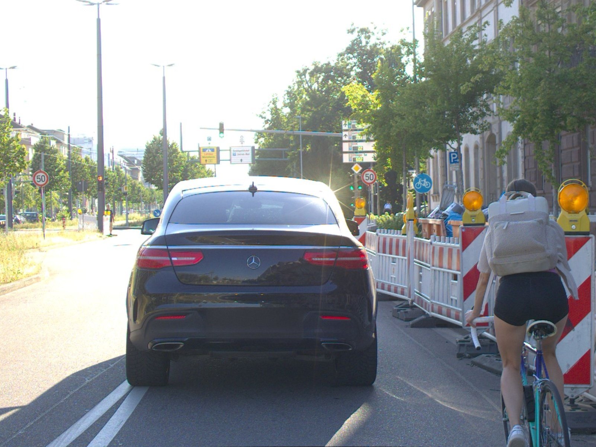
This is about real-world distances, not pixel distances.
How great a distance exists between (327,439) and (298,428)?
0.57 m

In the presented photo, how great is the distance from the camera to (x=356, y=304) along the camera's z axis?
9317mm

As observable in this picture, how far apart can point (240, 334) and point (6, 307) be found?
9746 mm

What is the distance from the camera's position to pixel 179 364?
33.5ft

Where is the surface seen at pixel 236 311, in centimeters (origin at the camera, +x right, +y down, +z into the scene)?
(-43, 61, 896)

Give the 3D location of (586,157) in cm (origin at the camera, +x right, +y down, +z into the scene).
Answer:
(842, -192, 3711)

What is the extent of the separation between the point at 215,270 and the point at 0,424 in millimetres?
1847

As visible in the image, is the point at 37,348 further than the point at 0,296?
No

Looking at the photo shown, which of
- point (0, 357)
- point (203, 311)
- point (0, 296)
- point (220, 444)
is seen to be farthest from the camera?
point (0, 296)

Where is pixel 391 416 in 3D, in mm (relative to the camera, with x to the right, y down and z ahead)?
(671, 1377, 9165)

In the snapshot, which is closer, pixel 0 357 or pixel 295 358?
pixel 295 358

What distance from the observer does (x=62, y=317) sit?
17053 millimetres

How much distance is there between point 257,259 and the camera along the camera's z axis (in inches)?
366

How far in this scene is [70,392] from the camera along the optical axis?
10.2 metres

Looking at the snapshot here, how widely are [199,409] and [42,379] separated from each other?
2.24m

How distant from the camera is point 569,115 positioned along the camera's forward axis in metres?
24.6

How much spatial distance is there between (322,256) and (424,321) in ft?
22.1

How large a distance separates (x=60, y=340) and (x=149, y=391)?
14.3 ft

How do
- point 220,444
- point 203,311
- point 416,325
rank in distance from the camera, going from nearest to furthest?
point 220,444
point 203,311
point 416,325

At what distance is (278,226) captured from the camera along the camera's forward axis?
951cm

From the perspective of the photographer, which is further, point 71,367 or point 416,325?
point 416,325

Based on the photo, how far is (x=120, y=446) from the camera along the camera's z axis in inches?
319

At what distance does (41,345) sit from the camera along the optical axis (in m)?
13.7
